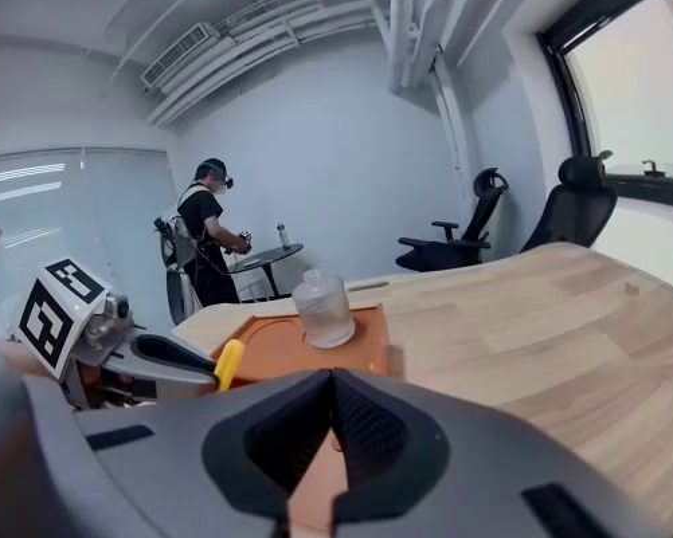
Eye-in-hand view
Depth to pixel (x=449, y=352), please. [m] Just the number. 0.26
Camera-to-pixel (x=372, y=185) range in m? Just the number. 1.87
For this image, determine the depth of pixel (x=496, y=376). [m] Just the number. 0.20
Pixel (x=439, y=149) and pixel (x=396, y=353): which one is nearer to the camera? pixel (x=396, y=353)
